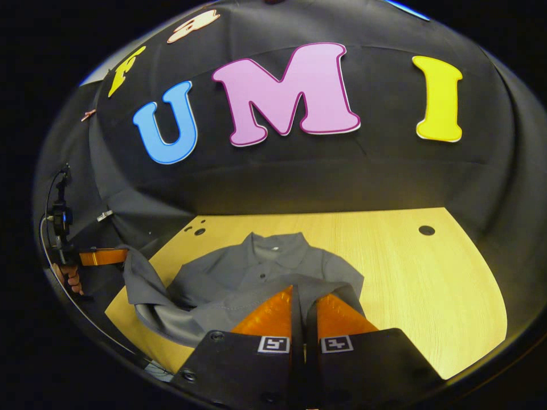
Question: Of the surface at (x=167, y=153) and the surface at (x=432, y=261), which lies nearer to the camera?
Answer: surface at (x=432, y=261)

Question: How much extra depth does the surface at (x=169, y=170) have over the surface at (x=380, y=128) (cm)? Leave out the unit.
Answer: 27

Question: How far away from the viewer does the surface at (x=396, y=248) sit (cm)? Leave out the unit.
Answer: 37

